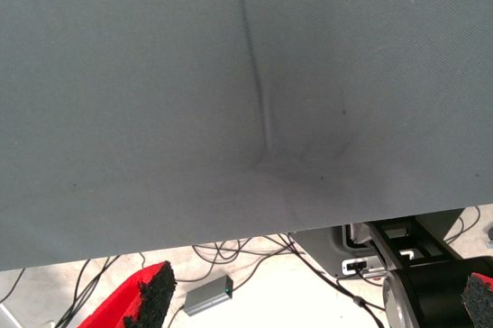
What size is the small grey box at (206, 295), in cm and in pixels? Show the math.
Actual size ≈ 22.0 cm
Opposite edges: (184, 305), (232, 285)
Apparent size = √((232 - 184)² + (305 - 285)²) = 52 px
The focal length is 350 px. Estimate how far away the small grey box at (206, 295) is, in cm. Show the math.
Distance = focal length × actual size / apparent size = 350 × 22.0 / 52 = 148.1 cm
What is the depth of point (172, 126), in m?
0.203
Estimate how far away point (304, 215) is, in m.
0.244
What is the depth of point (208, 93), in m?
0.195
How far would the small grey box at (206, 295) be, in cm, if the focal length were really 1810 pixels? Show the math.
Distance = focal length × actual size / apparent size = 1810 × 22.0 / 52 = 765.8 cm
